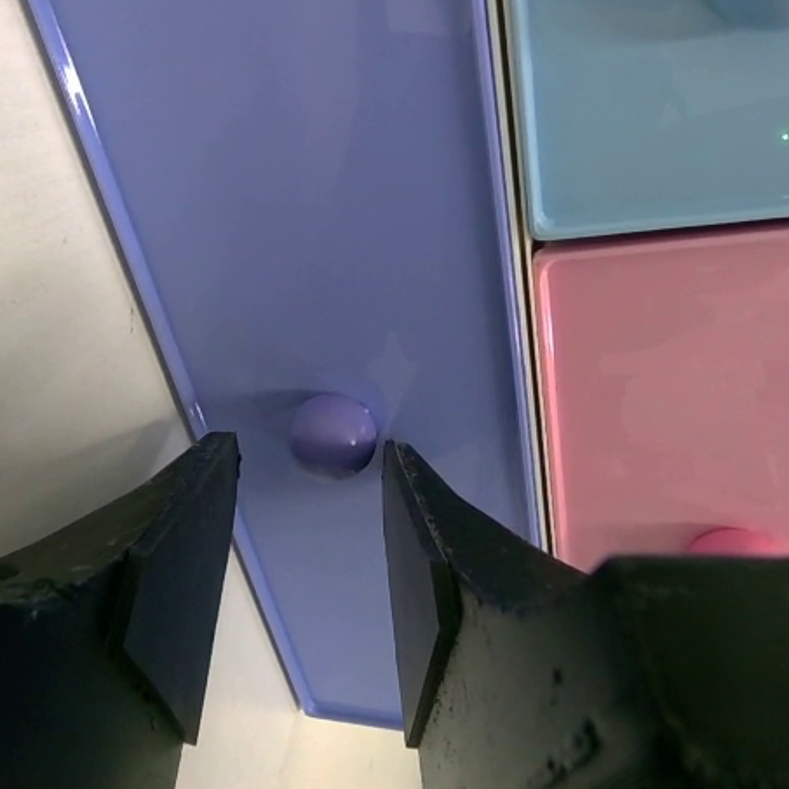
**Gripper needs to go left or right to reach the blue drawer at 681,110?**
For the blue drawer at 681,110, it's right.

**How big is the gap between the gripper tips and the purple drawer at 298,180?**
Approximately 61 mm.

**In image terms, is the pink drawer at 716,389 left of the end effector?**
Nope.

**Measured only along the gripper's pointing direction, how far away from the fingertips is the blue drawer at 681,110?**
The blue drawer at 681,110 is 13 mm ahead.

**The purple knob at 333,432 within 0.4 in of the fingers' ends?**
Nope.

